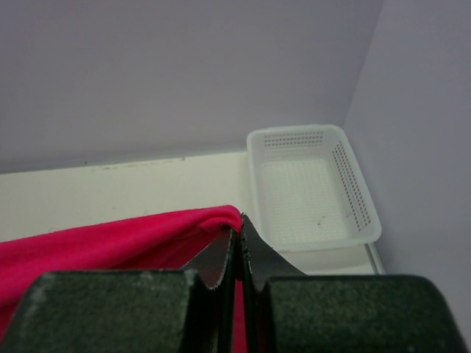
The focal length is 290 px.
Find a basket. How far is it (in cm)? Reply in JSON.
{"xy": [313, 202], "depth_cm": 76.4}
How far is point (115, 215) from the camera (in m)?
0.77
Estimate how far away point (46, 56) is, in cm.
62.6
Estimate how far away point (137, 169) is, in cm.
85.6
